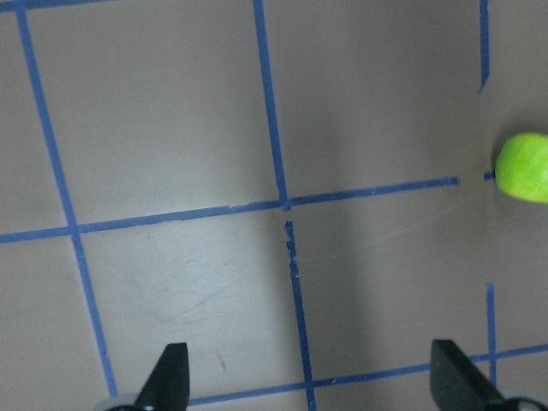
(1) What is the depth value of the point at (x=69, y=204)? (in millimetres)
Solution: 450 millimetres
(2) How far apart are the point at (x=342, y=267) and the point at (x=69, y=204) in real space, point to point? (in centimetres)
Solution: 32.6 centimetres
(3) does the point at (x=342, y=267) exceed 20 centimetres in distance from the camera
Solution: yes
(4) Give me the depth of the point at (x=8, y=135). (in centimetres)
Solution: 43.2 centimetres
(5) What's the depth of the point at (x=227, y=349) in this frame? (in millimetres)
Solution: 493 millimetres
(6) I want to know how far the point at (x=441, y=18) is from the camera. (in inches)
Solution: 17.3 inches
